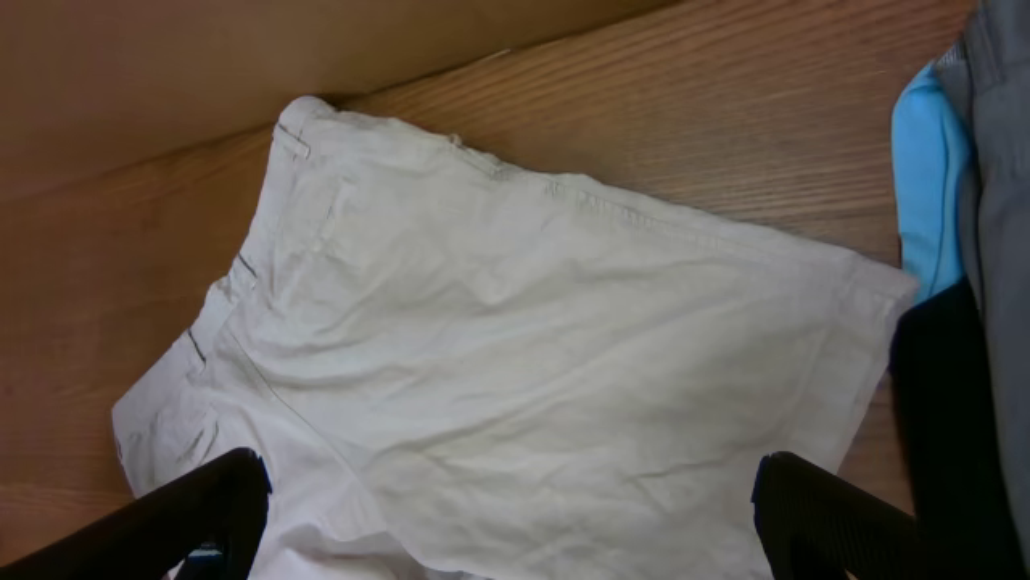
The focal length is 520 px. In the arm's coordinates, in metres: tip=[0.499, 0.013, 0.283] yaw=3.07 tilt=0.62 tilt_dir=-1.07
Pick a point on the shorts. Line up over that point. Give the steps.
Shorts: at (531, 355)
Spot straight below the gripper: (663, 370)
Gap right in the picture ≈ -0.098 m
Gap up in the picture ≈ 0.009 m
Picture right, in the arm's axes = (cos(yaw), sin(yaw)) = (cos(3.07), sin(3.07)) = (-0.997, 0.072)
Picture up, in the arm's axes = (-sin(yaw), cos(yaw)) = (-0.072, -0.997)
Move = gap right · picture right + gap up · picture up = -0.098 · (-0.997, 0.072) + 0.009 · (-0.072, -0.997) = (0.097, -0.016) m
Goal = tip + move = (0.499, 0.013) + (0.097, -0.016) = (0.596, -0.003) m
Distance to move = √(0.097² + (-0.016)²) = 0.098 m
Lined up before moving (within 0.02 m)? 0.098 ≥ 0.02, so no
